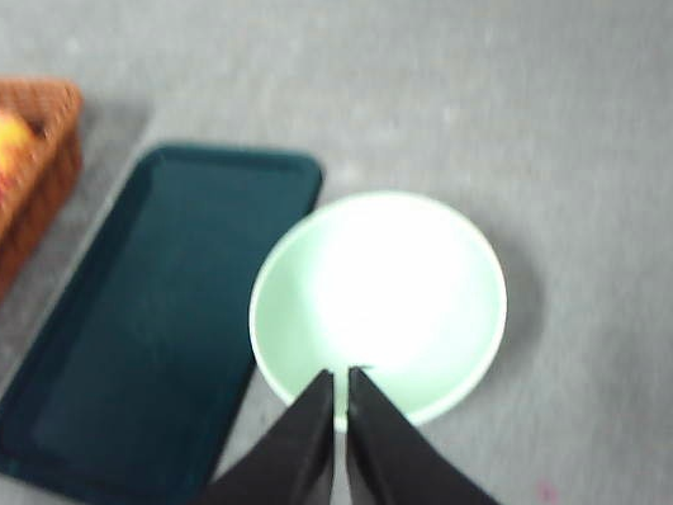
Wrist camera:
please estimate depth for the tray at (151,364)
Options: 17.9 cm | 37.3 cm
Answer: 37.3 cm
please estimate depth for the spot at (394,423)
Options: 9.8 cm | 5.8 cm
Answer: 9.8 cm
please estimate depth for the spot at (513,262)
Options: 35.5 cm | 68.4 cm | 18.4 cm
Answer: 35.5 cm
